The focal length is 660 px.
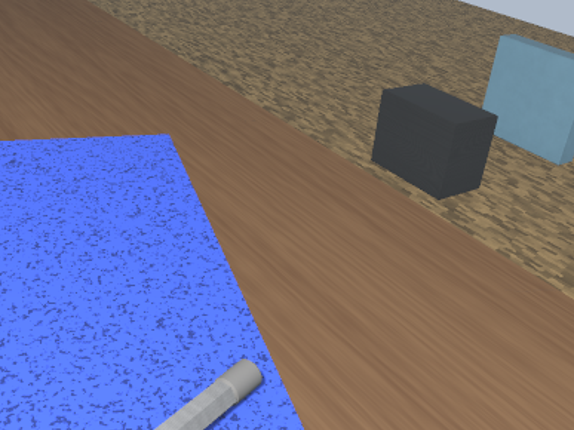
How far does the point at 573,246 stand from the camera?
2.12 metres

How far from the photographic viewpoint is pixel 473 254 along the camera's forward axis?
0.31 m

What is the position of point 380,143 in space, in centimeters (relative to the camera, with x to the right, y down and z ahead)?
(35.2, -26.8, 251.1)

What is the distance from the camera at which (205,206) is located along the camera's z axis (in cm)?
32.5

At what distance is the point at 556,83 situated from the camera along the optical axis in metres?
2.63

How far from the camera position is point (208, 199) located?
1.088 ft

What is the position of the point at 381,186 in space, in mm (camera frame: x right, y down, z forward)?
(52, -16, 362)

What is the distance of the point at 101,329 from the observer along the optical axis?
0.780ft

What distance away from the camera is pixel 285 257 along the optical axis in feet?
0.95

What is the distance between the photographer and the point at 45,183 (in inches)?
13.05

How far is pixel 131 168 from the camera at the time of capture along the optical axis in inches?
13.93
